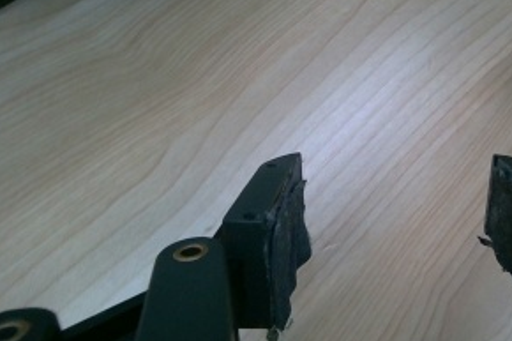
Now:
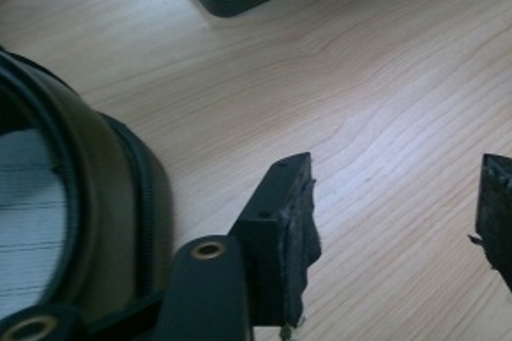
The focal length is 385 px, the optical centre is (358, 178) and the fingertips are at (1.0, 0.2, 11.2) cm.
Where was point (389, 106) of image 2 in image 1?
[236, 109]
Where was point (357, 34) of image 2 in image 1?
[183, 12]
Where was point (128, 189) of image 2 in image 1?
out of view
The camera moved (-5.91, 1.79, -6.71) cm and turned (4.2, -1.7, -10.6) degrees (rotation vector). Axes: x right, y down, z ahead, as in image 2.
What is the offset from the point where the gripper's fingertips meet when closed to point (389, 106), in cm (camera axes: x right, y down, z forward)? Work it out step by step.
Same point in image 1: (236, 109)
Lens distortion: small
With the camera's turn undone = (236, 109) rotated by (-4.2, 1.7, 10.6) degrees = (262, 118)
Disparity in x = 262 - 389 = -127 px
Pixels from centre = 262 - 358 = -96 px
Depth = (focal length * move right - pixels from centre * move ahead) / disparity = (385 * (-5.91) - (-96) * (-6.71)) / (-127) = (-2275.35 - 644.16) / (-127) = -2919.51 / (-127) = 23.0 cm
Right of the camera = (x - centre x) * depth / focal length = (389 - 358) * 23.0 / 385 = 1.9 cm
Down from the camera = (y - centre y) * depth / focal length = (106 - 178) * 23.0 / 385 = -4.3 cm
From the fingertips = (right, down, depth) - fingertips = (1.9, -4.3, 23.0) - (1.0, 0.2, 11.2) = (0.9, -4.5, 11.8) cm
Between the fingers? no
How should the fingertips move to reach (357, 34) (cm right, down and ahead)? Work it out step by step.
Same point in image 1: (183, 12)
Lens distortion: small
With the camera's turn undone = (183, 12) rotated by (-4.2, 1.7, 10.6) degrees = (231, 19)
Disparity in x = 231 - 357 = -126 px
Pixels from centre = 231 - 358 = -127 px
Depth = (focal length * move right - pixels from centre * move ahead) / disparity = (385 * (-5.91) - (-127) * (-6.71)) / (-126) = (-2275.35 - 852.17) / (-126) = -3127.52 / (-126) = 24.8 cm
Right of the camera = (x - centre x) * depth / focal length = (357 - 358) * 24.8 / 385 = -0.1 cm
Down from the camera = (y - centre y) * depth / focal length = (34 - 178) * 24.8 / 385 = -9.3 cm
From the fingertips = (right, down, depth) - fingertips = (-0.1, -9.3, 24.8) - (1.0, 0.2, 11.2) = (-1.1, -9.5, 13.6) cm
Between the fingers? no
